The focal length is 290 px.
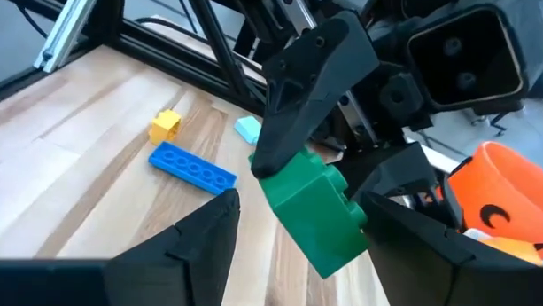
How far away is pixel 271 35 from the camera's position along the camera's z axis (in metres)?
0.167

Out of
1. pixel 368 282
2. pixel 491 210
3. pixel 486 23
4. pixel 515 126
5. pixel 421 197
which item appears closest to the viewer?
pixel 486 23

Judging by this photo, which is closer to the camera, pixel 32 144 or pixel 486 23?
pixel 486 23

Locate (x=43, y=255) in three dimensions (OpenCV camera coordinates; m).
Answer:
(-0.176, 0.079, 0.222)

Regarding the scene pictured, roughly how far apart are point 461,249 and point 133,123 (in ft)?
1.188

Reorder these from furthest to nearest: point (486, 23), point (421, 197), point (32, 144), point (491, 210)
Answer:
point (491, 210) → point (32, 144) → point (421, 197) → point (486, 23)

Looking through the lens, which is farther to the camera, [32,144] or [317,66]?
[32,144]

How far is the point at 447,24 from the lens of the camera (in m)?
0.136

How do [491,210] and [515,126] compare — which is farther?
[515,126]

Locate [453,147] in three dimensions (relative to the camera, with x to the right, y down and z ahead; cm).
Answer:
(203.7, -5.9, 319.3)

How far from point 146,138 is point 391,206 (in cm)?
31.7

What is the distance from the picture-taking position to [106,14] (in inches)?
15.97

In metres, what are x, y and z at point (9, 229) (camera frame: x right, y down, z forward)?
(-0.204, 0.059, 0.225)

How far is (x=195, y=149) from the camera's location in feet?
1.202

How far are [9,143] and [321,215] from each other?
0.321m

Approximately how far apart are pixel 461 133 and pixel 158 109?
4.103 metres

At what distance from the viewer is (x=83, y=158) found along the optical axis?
0.292 m

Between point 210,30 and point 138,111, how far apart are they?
147 millimetres

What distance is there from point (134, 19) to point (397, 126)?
1.642 feet

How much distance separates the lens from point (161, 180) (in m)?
0.314

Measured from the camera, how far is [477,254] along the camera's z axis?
2.39 inches

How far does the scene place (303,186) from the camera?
8.9 cm

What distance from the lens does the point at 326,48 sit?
13.7cm
